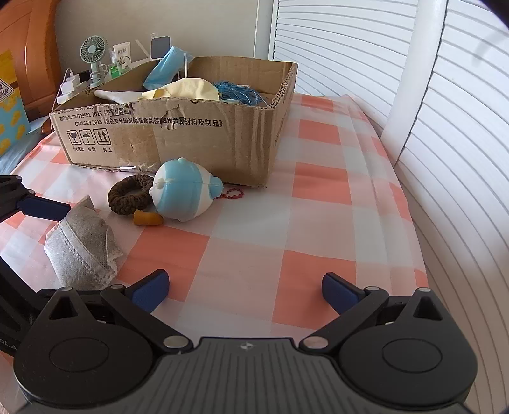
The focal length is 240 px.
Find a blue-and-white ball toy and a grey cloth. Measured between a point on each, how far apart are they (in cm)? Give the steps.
Blue-and-white ball toy: at (183, 190), depth ≈ 15.4 cm
Grey cloth: at (82, 249), depth ≈ 13.9 cm
Gap in the image plane ≈ 8.6 cm
Depth gap = 15.4 − 13.9 = 1.5 cm
Distance = √(gap in the image plane² + depth gap²) = √(8.6² + 1.5²) = 8.7 cm
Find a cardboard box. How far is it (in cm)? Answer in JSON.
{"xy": [232, 140], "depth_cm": 16.8}
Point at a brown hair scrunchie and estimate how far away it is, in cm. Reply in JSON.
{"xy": [129, 196], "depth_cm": 17.5}
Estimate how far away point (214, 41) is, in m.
0.748
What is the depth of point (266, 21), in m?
0.698
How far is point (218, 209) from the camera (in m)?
0.192
